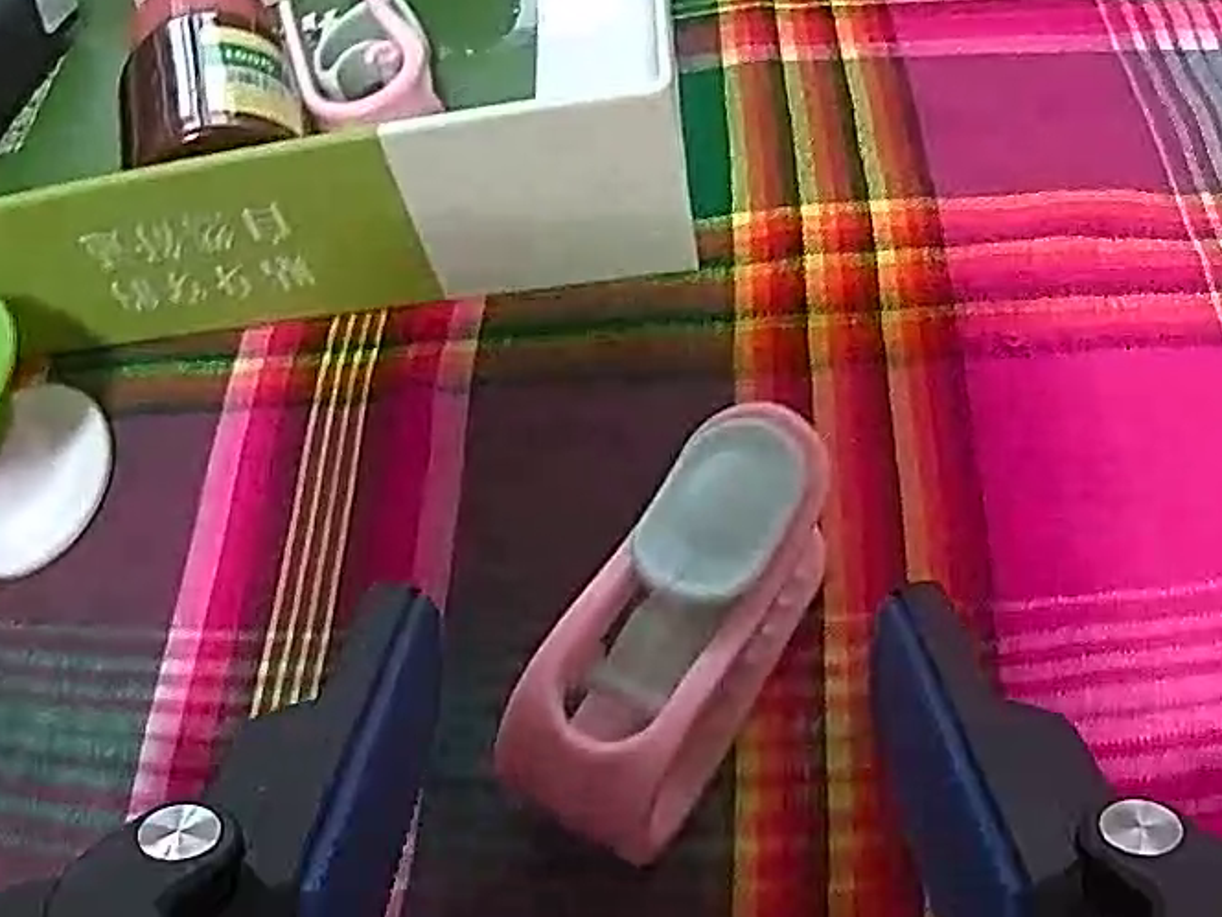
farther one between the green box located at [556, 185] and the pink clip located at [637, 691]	the green box
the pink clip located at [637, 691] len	4.9 cm
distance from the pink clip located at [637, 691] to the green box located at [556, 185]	6.7 cm
